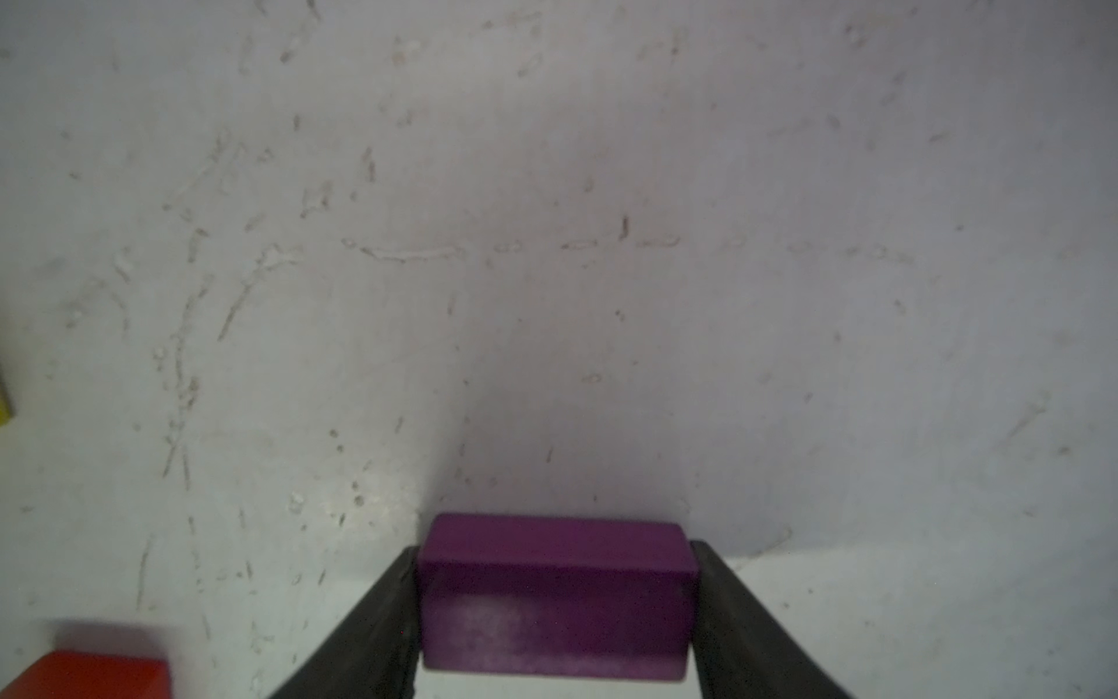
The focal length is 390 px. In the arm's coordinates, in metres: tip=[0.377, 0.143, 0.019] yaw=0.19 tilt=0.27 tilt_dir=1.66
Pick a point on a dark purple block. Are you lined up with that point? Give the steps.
Dark purple block: pixel (555, 594)
Spot straight below the gripper: (554, 566)
Gap right in the picture ~ -0.001 m
Gap up in the picture ~ 0.002 m
Picture right, in the arm's axes = (cos(yaw), sin(yaw)) = (cos(0.19), sin(0.19)) = (0.982, 0.189)
Picture up, in the arm's axes = (-sin(yaw), cos(yaw)) = (-0.189, 0.982)
Move = gap right * picture right + gap up * picture up = -0.001 * (0.982, 0.189) + 0.002 * (-0.189, 0.982) = (-0.001, 0.002) m
New position = tip + move = (0.377, 0.143) + (-0.001, 0.002) = (0.376, 0.145) m
Length of the move = sqrt((-0.001)**2 + 0.002**2) = 0.002 m
Lined up (within 0.02 m)? 0.002 < 0.02, so yes
